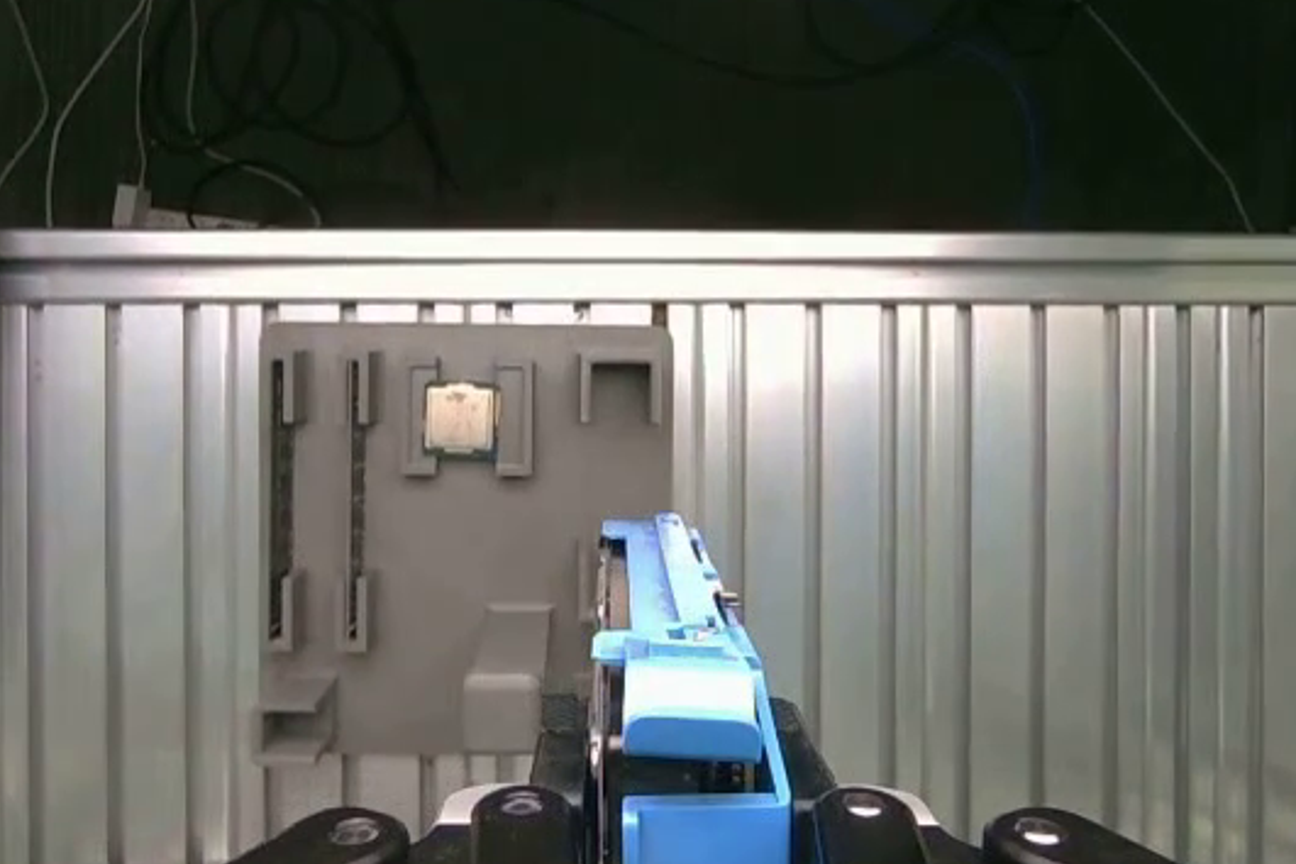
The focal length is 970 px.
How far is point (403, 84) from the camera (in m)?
1.332
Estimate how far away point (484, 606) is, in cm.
48.8
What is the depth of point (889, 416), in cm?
50.5
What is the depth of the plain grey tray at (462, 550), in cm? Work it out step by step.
Real span ≈ 21.8 cm
Edges: (462, 755), (467, 325)
Span in the image = √((467 − 462)² + (755 − 325)²) = 430 px
Distance = focal length × real span ÷ span in the image = 970 × 21.8 ÷ 430 = 49.2 cm
